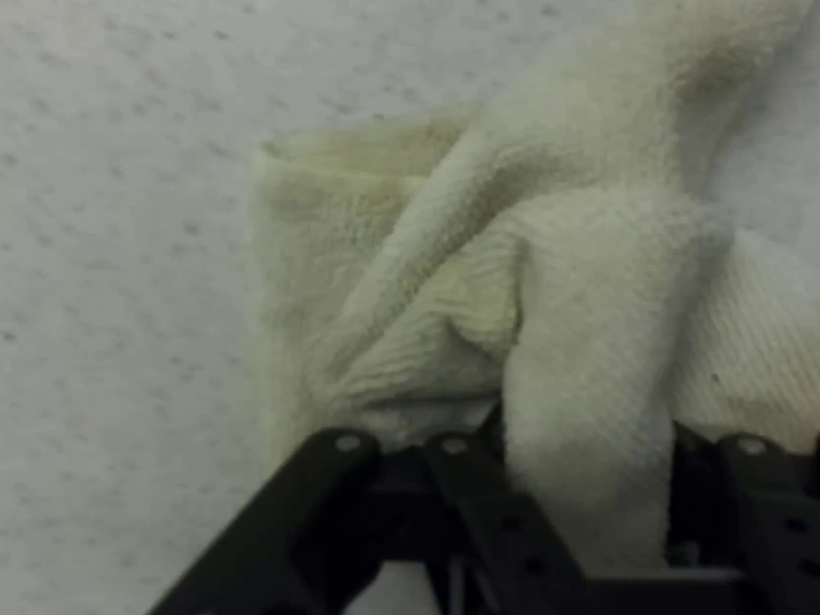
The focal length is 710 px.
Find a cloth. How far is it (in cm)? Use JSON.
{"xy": [507, 258], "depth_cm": 13.3}
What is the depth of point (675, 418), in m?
0.14
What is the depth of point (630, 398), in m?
0.13
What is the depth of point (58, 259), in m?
0.15
